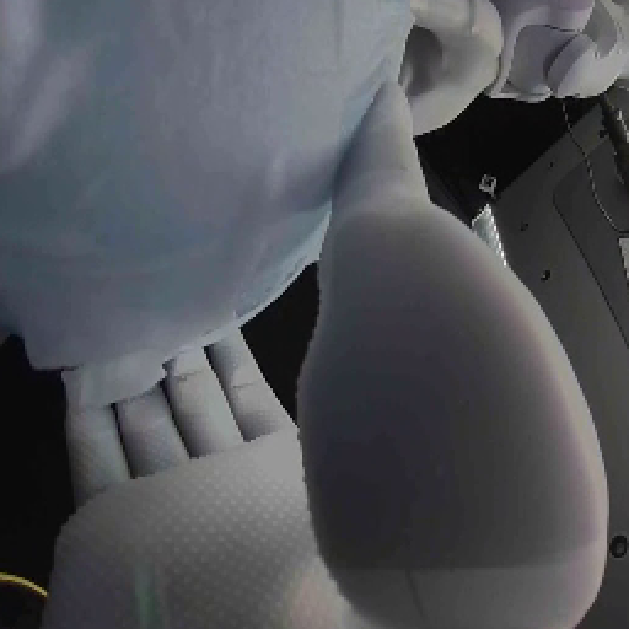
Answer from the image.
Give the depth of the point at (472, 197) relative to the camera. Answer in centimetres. around 250.6 cm
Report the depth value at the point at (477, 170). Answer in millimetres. around 2381 mm
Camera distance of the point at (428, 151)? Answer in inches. around 95.1 in
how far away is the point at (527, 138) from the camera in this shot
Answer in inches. around 82.9 in
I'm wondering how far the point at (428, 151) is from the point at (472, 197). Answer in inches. around 19.7 in
